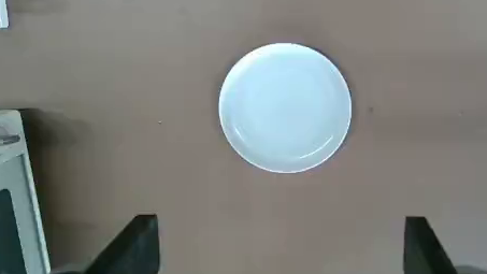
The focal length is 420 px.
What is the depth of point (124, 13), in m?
0.585
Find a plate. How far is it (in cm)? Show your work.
Position in the image: (286, 100)
Endpoints: (219, 107), (351, 107)
Size in pixels = 351 - 219 = 132 px
Actual size ≈ 18.4 cm
Depth = focal length * actual size / size in pixels = 420 * 18.4 / 132 = 58.5 cm
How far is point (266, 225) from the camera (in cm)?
63.2
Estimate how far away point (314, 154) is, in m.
0.600
